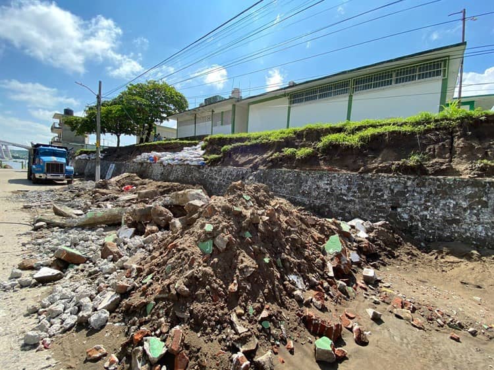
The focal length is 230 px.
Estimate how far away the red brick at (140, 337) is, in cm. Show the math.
Endpoints: (133, 343), (148, 330)
Real size ≈ 20.4 cm
Size in the image = √((148 - 133)² + (343 - 330)²) = 20 px
Distance = focal length · real size / size in the image = 230 · 20.4 / 20 = 234.6 cm
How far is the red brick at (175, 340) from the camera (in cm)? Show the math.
Endpoints: (178, 325), (173, 354)
Real size ≈ 27.5 cm
Size in the image = √((178 - 173)² + (354 - 325)²) = 29 px
Distance = focal length · real size / size in the image = 230 · 27.5 / 29 = 218.1 cm
